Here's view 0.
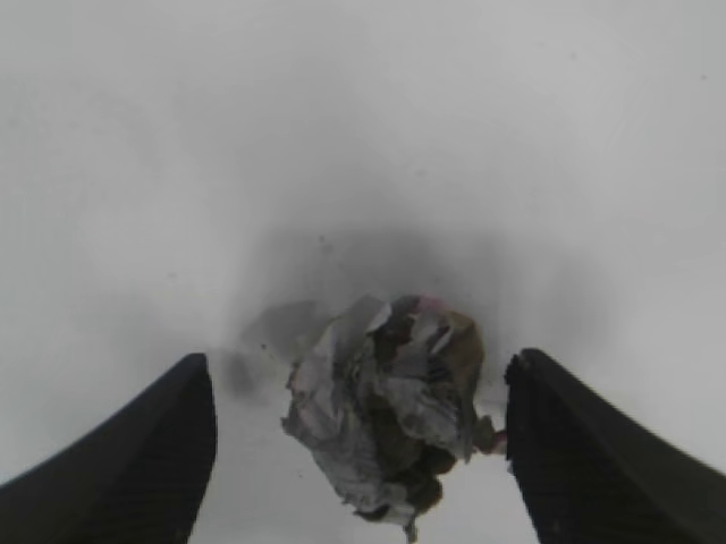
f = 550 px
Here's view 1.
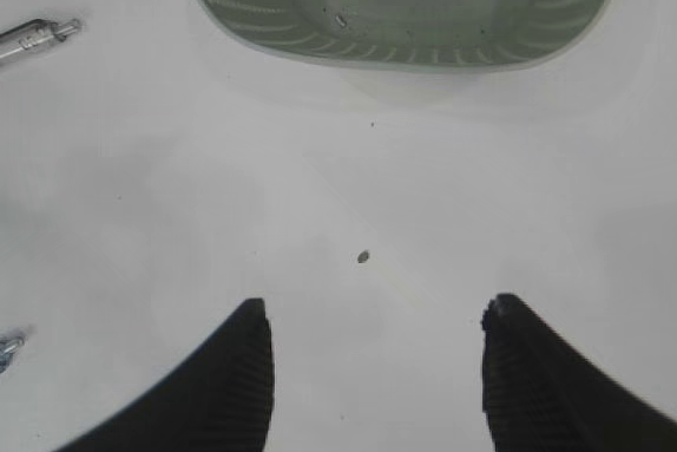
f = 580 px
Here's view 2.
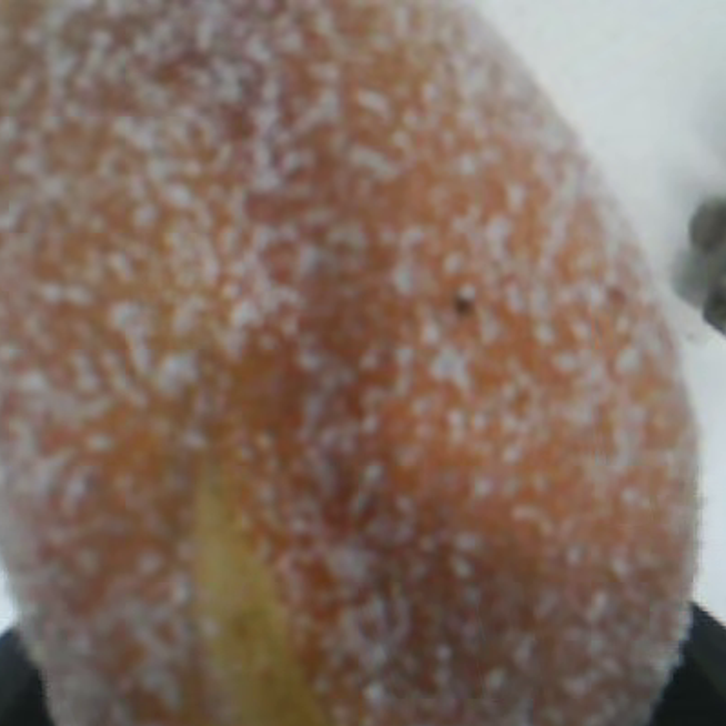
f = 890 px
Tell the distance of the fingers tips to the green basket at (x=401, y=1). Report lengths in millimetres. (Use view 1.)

205

